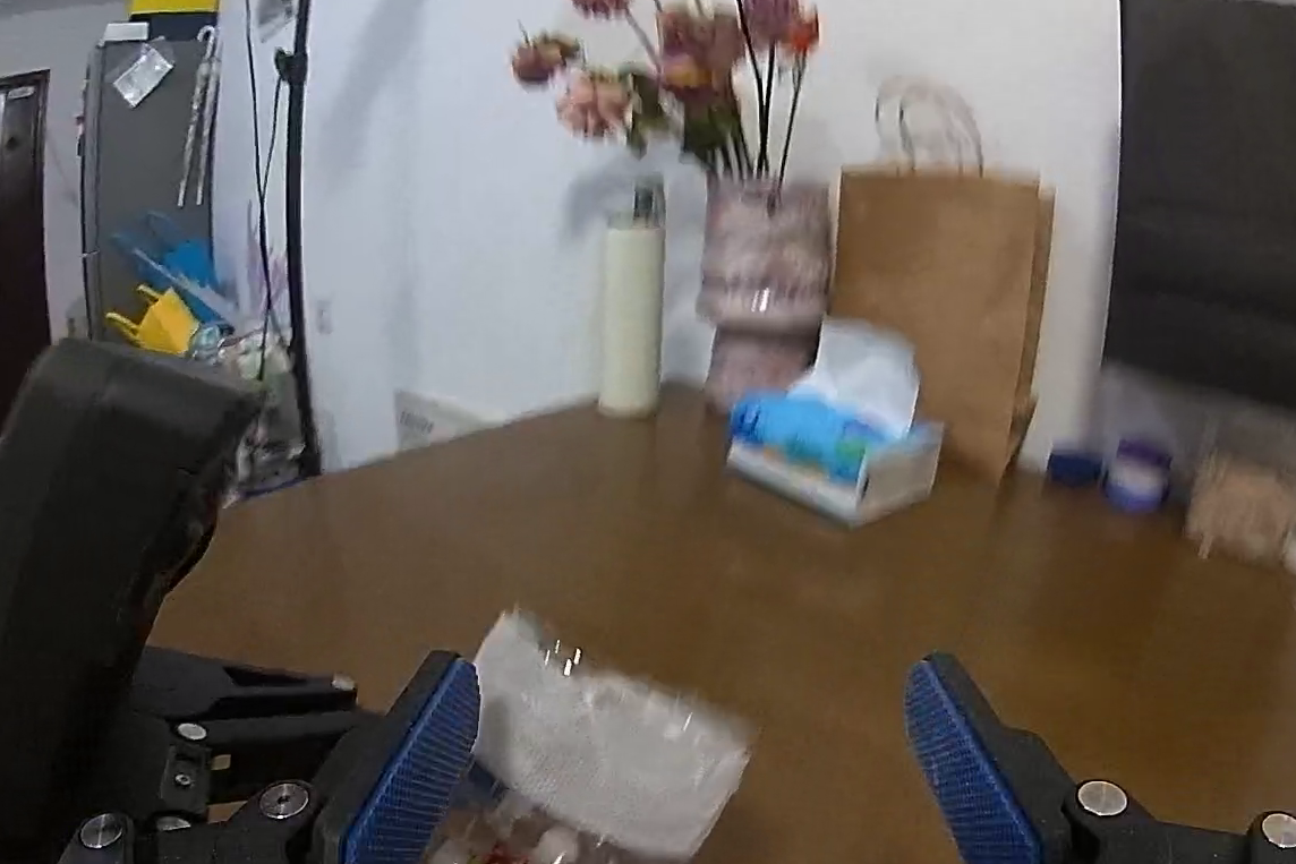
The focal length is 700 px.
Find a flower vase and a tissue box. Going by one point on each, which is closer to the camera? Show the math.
Flower vase: at (768, 246), depth ~ 62.6 cm
Tissue box: at (901, 471), depth ~ 48.7 cm
Comparison: 48.7 < 62.6
Closer to the camera: tissue box
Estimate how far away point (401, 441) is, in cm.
139.6
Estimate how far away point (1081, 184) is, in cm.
52.5
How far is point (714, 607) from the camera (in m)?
0.367
